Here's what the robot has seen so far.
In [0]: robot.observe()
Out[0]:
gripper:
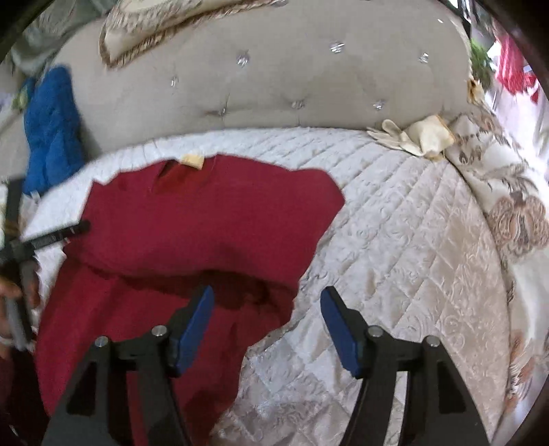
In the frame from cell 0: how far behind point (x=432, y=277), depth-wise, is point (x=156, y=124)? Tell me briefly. Around 25.3 cm, I think.
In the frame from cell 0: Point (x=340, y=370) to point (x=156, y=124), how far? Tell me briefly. Roughly 55.4 cm in a straight line.
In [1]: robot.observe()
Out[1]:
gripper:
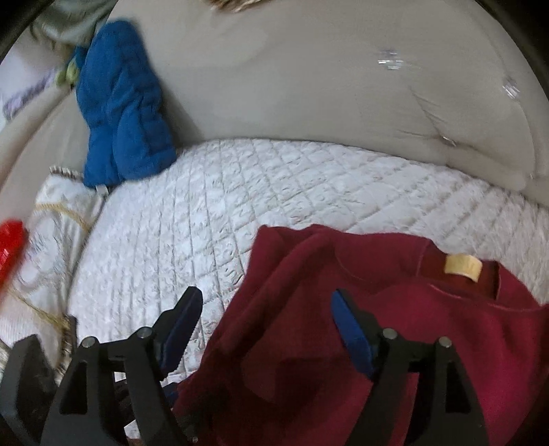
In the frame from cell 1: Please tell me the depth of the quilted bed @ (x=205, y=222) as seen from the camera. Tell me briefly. Roughly 27.9 cm.
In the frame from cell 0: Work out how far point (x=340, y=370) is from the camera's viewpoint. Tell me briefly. Around 12.2 cm.
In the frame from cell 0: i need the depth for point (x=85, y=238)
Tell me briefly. Maybe 20.7 cm.
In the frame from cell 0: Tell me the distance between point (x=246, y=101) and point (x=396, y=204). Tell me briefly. Approximately 30.9 cm.
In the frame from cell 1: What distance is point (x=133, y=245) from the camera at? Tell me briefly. Close to 32.2 cm.
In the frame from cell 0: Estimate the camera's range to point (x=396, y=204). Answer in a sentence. The depth is 20.6 cm.
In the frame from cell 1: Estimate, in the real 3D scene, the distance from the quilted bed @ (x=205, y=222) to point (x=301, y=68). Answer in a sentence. My estimate is 24.7 cm.
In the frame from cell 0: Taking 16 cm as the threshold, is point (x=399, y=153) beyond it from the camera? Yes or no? yes
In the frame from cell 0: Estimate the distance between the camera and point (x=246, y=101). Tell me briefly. Estimated at 33.2 cm.
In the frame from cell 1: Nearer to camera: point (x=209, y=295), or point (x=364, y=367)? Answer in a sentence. Point (x=364, y=367) is closer to the camera.
